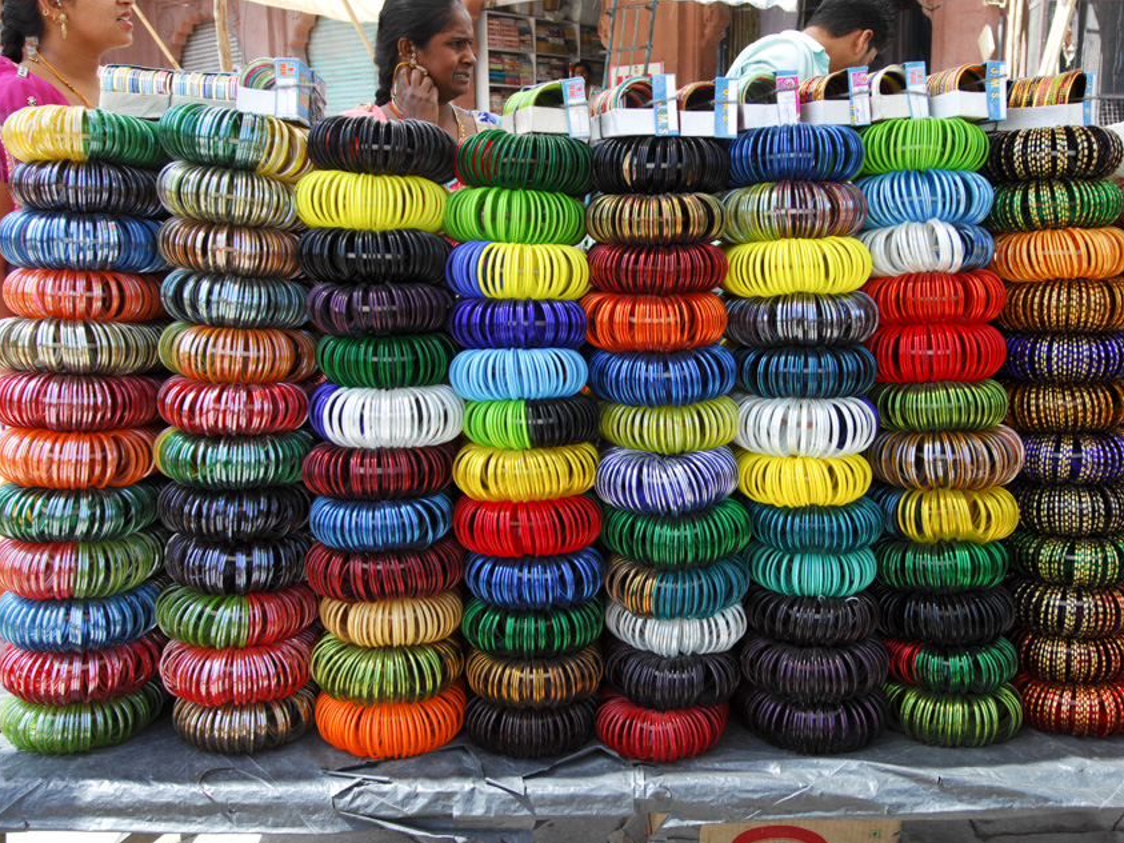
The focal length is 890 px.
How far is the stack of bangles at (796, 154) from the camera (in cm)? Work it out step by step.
Opposite edges: (729, 156), (864, 149)
Actual size ≈ 30.4 cm
Apparent size = √((864 − 729)² + (156 − 149)²) = 135 px
Depth = focal length × actual size ÷ apparent size = 890 × 30.4 ÷ 135 = 200.4 cm
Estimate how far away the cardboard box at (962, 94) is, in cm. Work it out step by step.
Opposite edges: (927, 89), (1007, 89)
Actual size ≈ 18.6 cm
Apparent size = 1007 − 927 = 80 px
Depth = focal length × actual size ÷ apparent size = 890 × 18.6 ÷ 80 = 206.9 cm
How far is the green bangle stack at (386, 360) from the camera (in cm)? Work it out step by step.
Opposite edges: (316, 358), (454, 355)
Actual size ≈ 30.3 cm
Apparent size = √((454 − 316)² + (358 − 355)²) = 138 px
Depth = focal length × actual size ÷ apparent size = 890 × 30.3 ÷ 138 = 195.4 cm
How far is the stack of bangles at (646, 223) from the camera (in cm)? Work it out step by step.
Opposite edges: (585, 220), (723, 218)
Actual size ≈ 30.6 cm
Apparent size = √((723 − 585)² + (220 − 218)²) = 138 px
Depth = focal length × actual size ÷ apparent size = 890 × 30.6 ÷ 138 = 197.3 cm
